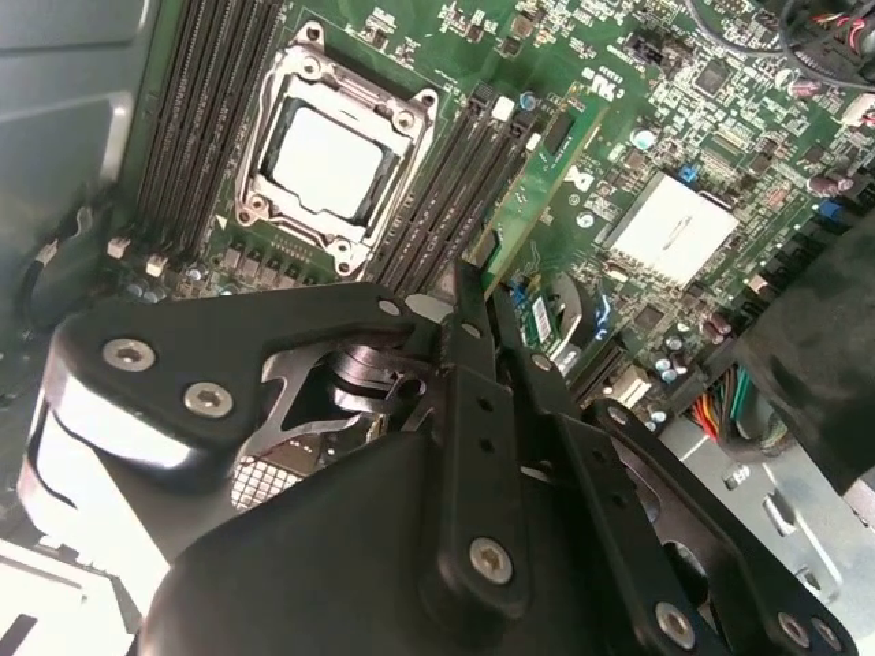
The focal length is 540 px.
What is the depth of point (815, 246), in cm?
25.3
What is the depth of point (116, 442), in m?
0.070
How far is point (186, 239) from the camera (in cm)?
28.1
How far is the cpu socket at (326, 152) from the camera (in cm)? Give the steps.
Physical size ≈ 8.2 cm
Edges: (285, 231), (364, 80)
Apparent size = √((364 - 285)² + (231 - 80)²) = 170 px
Depth = focal length × physical size / apparent size = 540 × 8.2 / 170 = 26.0 cm
